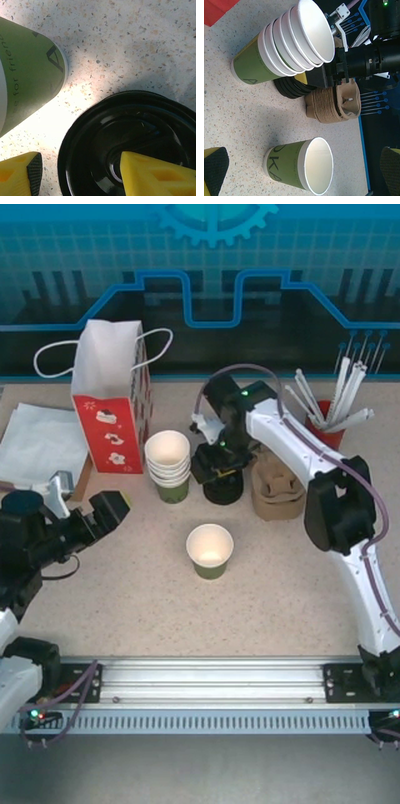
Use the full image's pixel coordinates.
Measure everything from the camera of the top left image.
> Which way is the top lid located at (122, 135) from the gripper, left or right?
In this image, the top lid located at (122, 135) sits on the gripper's right.
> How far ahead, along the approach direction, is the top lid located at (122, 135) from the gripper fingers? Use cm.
The forward offset of the top lid located at (122, 135) from the gripper's fingertips along the tool axis is 2.3cm.
